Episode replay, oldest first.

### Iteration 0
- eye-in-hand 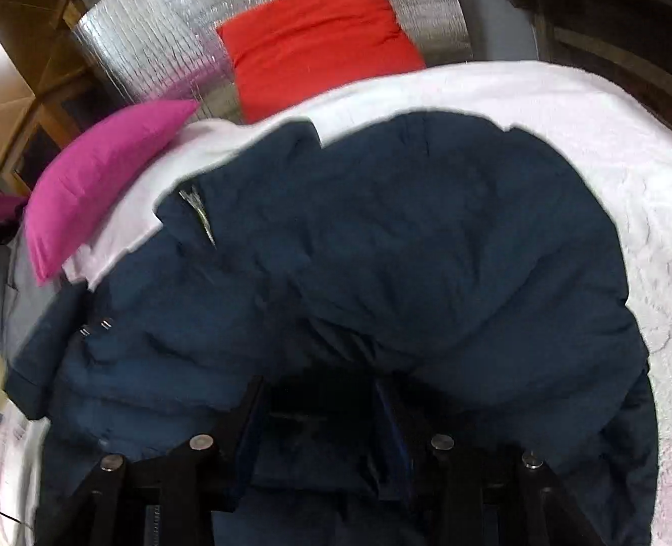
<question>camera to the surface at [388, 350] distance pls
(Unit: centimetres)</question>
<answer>It's about 11.7 cm away.</answer>

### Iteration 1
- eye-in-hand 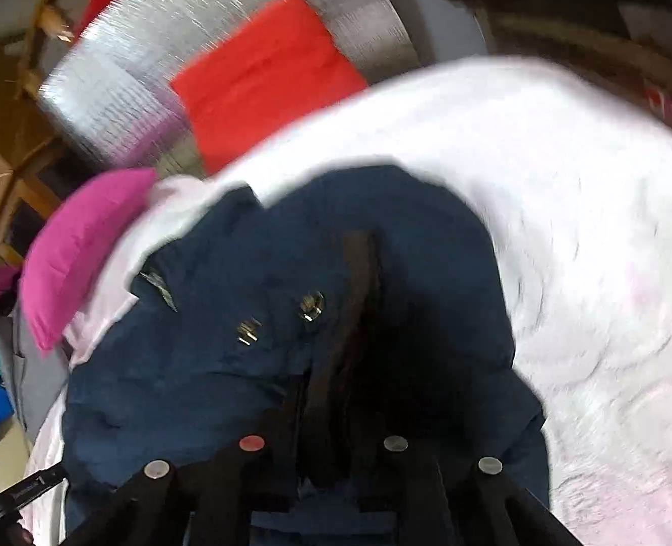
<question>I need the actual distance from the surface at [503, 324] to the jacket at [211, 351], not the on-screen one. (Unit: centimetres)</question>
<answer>It's about 15.5 cm.</answer>

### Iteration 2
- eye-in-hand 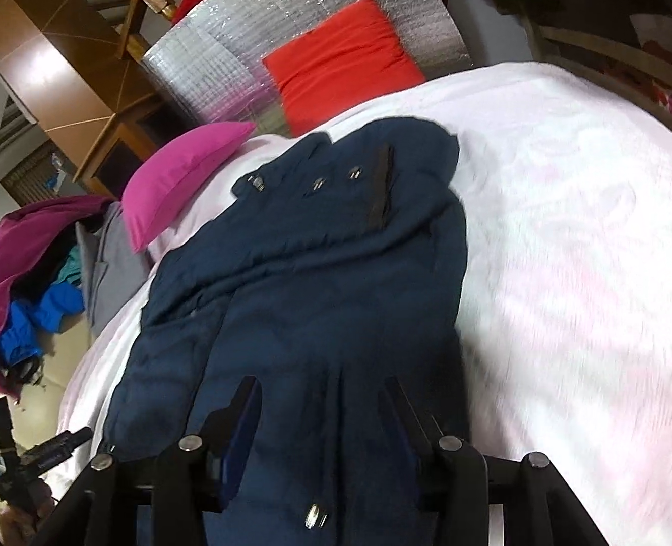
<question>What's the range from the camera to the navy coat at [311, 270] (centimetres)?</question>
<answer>26.0 cm, roughly.</answer>
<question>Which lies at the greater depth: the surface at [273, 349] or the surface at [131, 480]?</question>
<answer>I think the surface at [273, 349].</answer>
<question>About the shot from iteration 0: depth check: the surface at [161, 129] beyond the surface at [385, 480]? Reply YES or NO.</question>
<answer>YES</answer>
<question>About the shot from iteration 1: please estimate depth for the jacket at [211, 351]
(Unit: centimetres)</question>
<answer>16.5 cm or so.</answer>

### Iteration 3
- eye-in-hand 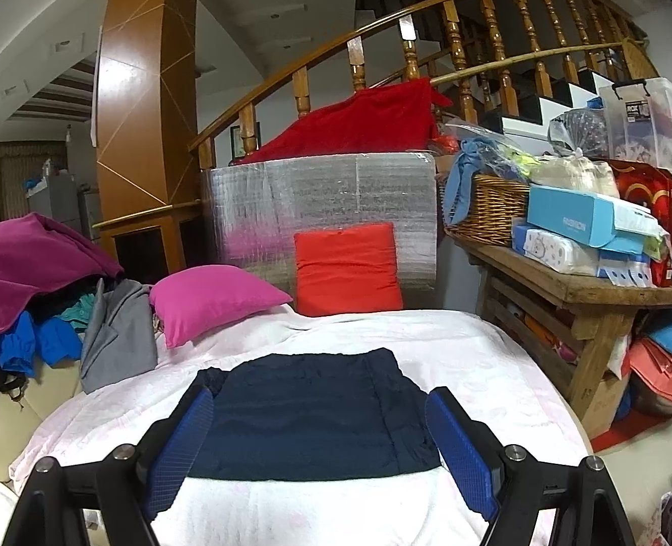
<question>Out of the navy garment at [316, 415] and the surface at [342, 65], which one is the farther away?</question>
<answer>Looks like the surface at [342, 65].</answer>
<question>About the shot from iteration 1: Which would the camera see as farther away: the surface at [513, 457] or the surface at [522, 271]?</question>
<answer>The surface at [522, 271] is the more distant one.</answer>
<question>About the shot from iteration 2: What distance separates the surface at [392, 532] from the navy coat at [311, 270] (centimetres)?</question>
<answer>~20.3 cm</answer>
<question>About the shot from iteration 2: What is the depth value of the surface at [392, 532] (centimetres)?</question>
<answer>The surface at [392, 532] sits about 10.7 cm away.</answer>
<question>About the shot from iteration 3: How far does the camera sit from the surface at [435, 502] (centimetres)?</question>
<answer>Estimated at 35.2 cm.</answer>
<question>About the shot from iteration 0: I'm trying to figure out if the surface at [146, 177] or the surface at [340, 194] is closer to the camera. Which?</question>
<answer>That's the surface at [340, 194].</answer>
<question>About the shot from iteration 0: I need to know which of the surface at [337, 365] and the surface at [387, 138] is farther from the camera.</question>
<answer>Looks like the surface at [387, 138].</answer>
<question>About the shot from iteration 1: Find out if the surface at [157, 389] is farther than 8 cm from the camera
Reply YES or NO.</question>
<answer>YES</answer>
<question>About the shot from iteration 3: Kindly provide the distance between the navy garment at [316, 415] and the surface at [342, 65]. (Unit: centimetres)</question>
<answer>Somewhere around 453.3 cm.</answer>
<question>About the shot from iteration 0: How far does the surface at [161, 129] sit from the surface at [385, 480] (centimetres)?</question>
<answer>Around 51.9 cm.</answer>
